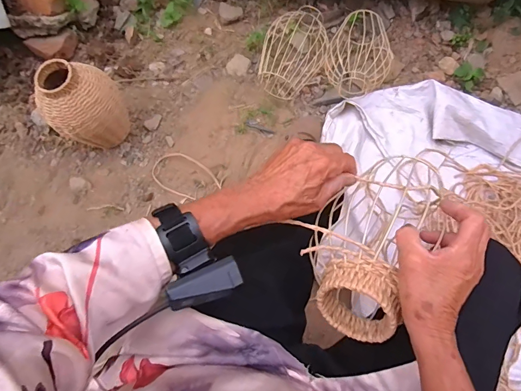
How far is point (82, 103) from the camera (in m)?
0.843
